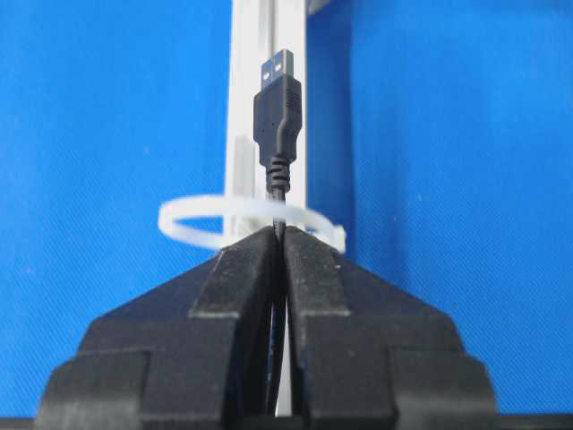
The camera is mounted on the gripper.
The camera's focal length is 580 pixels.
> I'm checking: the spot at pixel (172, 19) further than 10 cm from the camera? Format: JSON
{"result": true}
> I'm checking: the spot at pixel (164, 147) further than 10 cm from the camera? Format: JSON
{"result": true}
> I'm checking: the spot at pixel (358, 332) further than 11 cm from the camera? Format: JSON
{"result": false}
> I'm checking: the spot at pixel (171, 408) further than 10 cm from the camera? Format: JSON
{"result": false}
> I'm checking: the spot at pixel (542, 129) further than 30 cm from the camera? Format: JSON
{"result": false}
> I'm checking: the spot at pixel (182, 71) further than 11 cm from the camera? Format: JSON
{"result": true}
